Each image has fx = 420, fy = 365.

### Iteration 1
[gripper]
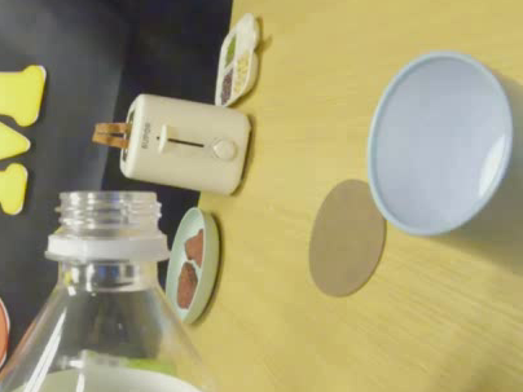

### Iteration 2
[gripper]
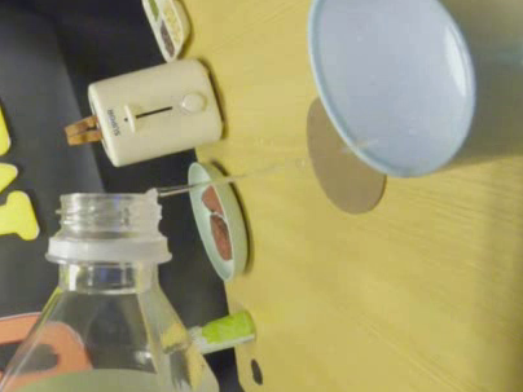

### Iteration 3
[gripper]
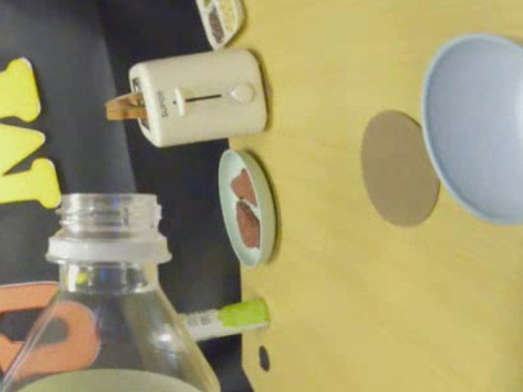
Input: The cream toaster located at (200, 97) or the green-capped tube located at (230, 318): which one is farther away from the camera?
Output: The green-capped tube.
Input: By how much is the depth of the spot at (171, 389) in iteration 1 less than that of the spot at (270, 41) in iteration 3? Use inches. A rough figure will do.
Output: 17 in.
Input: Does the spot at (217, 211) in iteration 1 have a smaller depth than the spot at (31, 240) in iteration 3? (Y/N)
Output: Y.
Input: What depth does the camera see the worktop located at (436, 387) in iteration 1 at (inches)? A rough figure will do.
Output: 8 in.
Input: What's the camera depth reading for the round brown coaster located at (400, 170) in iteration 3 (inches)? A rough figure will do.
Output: 15 in.
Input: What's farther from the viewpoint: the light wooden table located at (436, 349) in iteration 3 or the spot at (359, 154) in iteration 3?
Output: The spot at (359, 154) in iteration 3.
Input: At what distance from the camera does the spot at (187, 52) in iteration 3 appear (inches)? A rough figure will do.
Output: 30 in.
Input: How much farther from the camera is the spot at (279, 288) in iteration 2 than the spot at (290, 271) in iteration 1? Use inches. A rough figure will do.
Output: 7 in.
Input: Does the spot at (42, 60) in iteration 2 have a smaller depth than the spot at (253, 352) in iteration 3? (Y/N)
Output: Y.
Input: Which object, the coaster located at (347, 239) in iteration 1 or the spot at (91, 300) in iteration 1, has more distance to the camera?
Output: The coaster located at (347, 239) in iteration 1.
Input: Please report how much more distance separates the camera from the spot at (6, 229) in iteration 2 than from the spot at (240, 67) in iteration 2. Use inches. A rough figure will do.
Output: 9 in.
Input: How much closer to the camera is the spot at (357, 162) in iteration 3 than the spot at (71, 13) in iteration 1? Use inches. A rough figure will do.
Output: 13 in.
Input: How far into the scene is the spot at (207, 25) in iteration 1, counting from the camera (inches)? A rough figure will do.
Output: 33 in.
